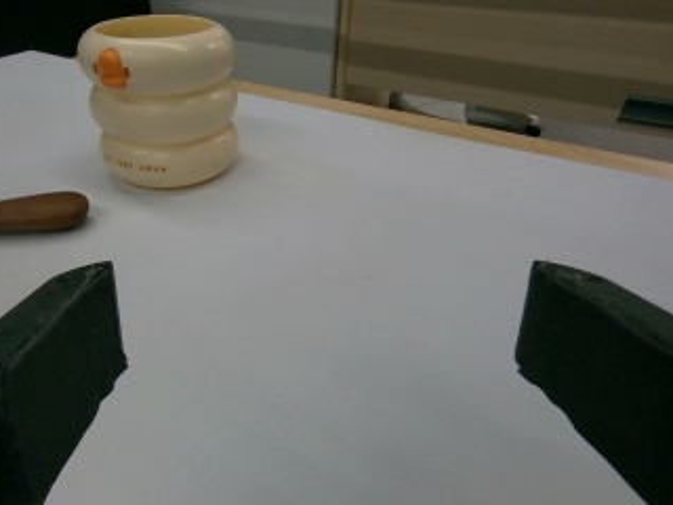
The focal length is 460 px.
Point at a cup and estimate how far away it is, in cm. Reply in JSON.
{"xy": [156, 59], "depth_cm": 27.0}
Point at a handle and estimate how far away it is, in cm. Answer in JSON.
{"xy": [49, 211], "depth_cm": 27.1}
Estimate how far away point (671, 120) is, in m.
1.15
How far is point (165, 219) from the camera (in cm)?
29.3
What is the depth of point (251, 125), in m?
0.43
